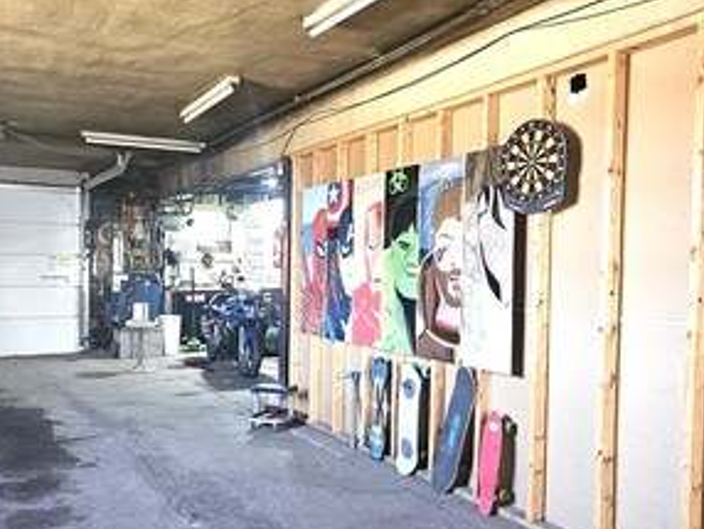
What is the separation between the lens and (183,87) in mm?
5916

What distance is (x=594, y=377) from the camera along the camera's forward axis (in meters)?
3.40

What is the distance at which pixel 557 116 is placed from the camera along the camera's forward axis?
3.65 meters

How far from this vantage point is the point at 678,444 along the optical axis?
9.78ft

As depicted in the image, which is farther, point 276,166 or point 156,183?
point 156,183

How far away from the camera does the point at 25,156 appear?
958 centimetres

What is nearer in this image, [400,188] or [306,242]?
[400,188]

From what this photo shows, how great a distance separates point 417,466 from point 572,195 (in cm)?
214

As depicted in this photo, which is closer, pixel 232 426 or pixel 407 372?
pixel 407 372

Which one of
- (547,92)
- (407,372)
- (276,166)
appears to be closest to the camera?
(547,92)

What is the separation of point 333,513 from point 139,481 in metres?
1.40

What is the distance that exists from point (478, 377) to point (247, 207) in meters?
8.75

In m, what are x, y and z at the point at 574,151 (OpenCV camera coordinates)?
(1.18, -0.59, 3.54)

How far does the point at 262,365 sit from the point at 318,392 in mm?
3267

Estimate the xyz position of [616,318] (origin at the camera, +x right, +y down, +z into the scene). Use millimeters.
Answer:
(1302, 277, 3273)

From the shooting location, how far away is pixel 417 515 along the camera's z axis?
150 inches

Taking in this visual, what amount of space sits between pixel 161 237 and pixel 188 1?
7.57m

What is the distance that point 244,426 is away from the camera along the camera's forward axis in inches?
229

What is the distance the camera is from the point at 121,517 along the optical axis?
364 cm

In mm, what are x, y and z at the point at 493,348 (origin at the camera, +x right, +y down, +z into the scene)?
(843, 513, 3943)

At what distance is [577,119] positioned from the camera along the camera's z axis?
355cm

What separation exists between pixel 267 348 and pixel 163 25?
209 inches

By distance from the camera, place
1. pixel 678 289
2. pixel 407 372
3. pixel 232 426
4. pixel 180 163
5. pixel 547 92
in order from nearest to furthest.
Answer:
pixel 678 289, pixel 547 92, pixel 407 372, pixel 232 426, pixel 180 163
